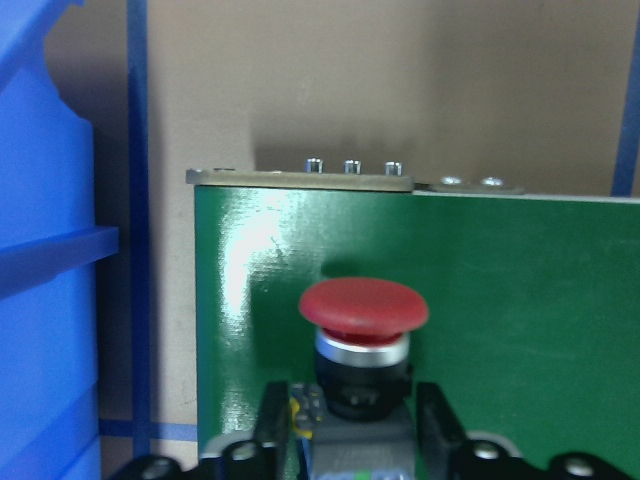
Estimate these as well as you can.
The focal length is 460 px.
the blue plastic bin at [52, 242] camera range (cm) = 18.2
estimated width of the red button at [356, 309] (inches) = 1.6
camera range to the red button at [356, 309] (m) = 0.139
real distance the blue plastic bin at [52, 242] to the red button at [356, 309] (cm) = 12.6
